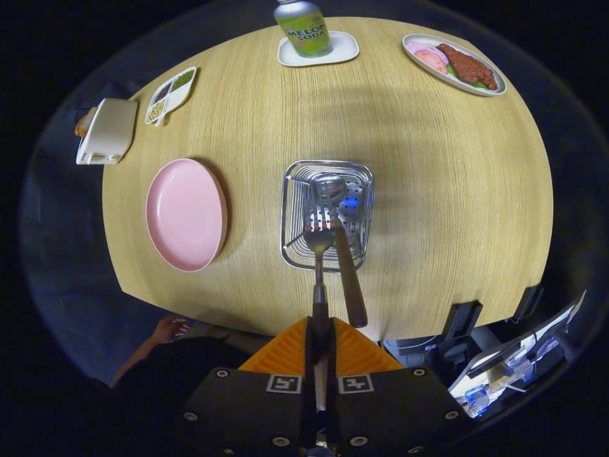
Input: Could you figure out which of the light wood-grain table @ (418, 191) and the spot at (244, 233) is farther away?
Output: the spot at (244, 233)
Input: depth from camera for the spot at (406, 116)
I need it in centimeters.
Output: 21.2 centimeters
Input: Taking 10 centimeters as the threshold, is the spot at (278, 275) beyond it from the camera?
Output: yes
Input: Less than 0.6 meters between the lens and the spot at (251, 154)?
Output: yes
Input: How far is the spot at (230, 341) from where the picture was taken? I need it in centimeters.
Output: 33.2 centimeters
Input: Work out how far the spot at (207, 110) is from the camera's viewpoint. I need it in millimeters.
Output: 284 millimeters
